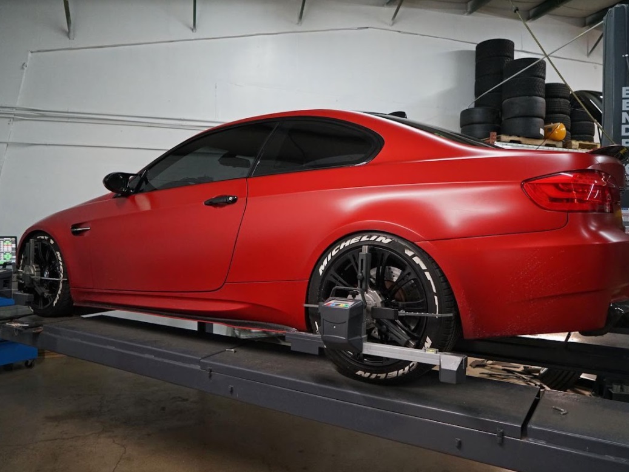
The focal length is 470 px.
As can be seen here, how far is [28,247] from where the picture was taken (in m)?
3.12

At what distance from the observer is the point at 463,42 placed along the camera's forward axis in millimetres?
6833

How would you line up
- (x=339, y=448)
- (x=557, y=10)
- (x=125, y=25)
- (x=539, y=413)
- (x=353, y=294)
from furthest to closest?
(x=557, y=10) → (x=125, y=25) → (x=339, y=448) → (x=353, y=294) → (x=539, y=413)

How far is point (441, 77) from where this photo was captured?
666 centimetres

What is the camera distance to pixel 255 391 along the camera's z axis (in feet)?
5.92

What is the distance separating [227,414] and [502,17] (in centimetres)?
679

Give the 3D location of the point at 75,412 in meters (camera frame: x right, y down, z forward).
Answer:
(-1.79, 1.32, 3.59)

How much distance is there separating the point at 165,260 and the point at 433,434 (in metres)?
1.53

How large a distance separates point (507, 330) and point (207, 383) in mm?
1186

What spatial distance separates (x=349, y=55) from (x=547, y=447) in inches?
230

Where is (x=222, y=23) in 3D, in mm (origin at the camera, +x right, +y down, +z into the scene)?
(-1121, -2600, 5809)

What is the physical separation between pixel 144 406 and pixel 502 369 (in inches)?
130

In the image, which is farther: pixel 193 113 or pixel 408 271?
pixel 193 113

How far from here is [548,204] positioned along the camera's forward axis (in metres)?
1.44

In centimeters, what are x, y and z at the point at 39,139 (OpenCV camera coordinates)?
(-294, -104, 513)

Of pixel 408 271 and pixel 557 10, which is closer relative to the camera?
pixel 408 271

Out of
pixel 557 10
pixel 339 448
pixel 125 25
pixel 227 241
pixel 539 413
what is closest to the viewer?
pixel 539 413

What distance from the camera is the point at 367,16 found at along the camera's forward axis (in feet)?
21.1

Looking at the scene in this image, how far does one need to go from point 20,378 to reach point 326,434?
3.00 metres

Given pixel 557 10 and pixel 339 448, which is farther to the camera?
pixel 557 10

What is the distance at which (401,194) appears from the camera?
165cm

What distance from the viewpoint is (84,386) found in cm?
418

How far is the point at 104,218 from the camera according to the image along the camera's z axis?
272 cm
